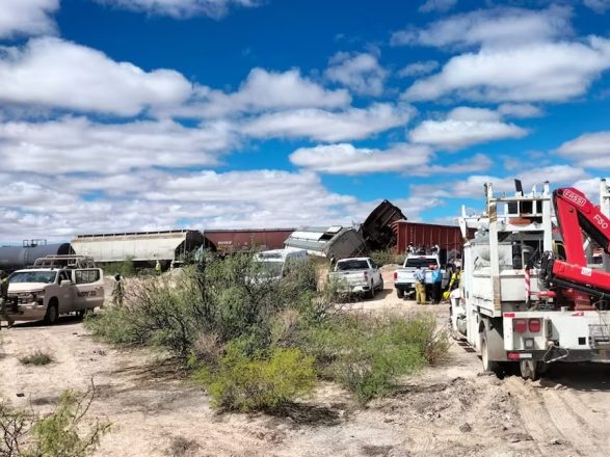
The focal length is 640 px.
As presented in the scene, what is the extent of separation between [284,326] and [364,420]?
9.57 feet

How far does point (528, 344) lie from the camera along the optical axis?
336 inches

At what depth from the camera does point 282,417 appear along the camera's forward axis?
7534 mm

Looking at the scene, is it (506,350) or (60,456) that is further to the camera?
(506,350)

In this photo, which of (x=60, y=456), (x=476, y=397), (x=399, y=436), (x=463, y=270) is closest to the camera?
(x=60, y=456)

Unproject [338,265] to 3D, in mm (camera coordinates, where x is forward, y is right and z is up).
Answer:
(26612, 1381, -1532)

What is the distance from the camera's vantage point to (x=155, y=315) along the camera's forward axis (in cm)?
1090

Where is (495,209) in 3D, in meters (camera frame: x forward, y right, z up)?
(8.98, 2.68, 0.27)

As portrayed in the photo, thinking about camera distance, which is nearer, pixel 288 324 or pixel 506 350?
pixel 506 350

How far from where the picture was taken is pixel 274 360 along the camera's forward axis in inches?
300

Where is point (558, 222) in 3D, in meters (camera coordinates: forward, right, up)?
(9.07, 3.62, 0.08)

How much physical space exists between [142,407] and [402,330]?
4.66 meters

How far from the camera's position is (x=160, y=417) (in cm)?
775

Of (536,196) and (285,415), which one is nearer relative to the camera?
(285,415)

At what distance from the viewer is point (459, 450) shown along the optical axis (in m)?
6.16

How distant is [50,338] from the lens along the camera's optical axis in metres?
16.4

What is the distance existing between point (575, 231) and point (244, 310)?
17.2ft

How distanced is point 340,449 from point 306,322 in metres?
4.44

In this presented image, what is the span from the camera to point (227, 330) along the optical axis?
1036 centimetres

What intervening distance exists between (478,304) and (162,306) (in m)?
5.20

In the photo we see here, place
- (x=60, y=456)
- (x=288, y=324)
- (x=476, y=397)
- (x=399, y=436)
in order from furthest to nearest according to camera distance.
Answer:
(x=288, y=324)
(x=476, y=397)
(x=399, y=436)
(x=60, y=456)

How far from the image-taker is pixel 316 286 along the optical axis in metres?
13.4

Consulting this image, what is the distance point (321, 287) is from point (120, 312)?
4.02 m
